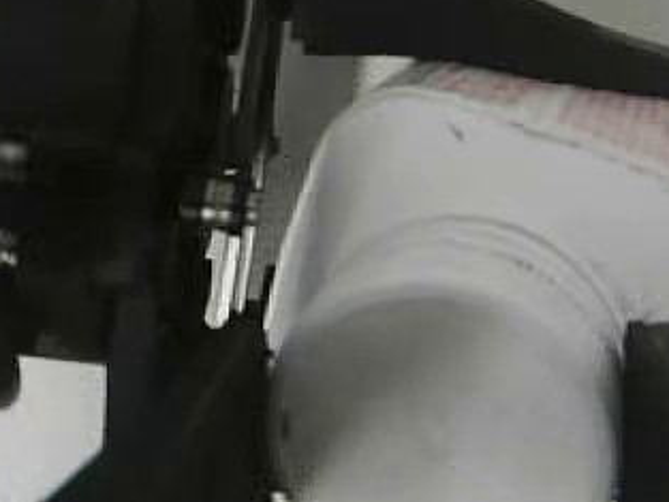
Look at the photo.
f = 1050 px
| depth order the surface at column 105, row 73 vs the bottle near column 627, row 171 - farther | surface at column 105, row 73 |
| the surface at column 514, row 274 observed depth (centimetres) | 10.9 |
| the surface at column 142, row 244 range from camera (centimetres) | 14.8 |
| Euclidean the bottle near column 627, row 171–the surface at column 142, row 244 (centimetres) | 6.7 |
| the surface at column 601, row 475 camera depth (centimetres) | 10.9 |
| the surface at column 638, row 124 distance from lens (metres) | 0.141 |
